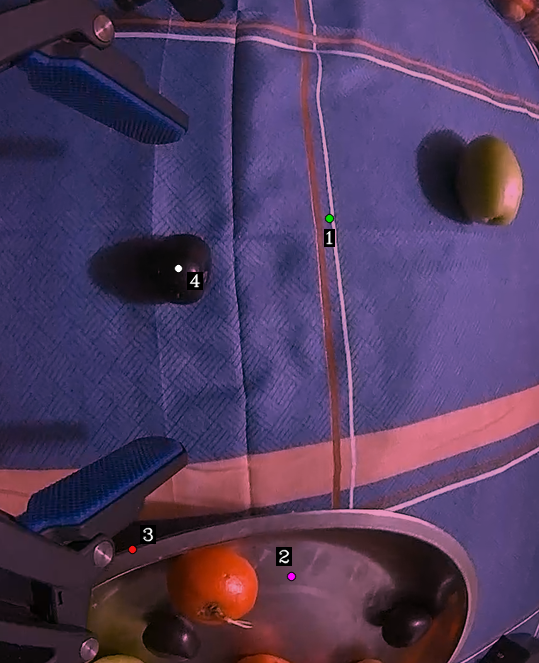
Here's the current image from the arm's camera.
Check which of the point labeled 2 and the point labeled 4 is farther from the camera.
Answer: point labeled 2
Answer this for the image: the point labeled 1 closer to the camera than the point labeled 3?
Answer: No
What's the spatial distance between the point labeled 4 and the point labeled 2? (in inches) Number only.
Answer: 5.8
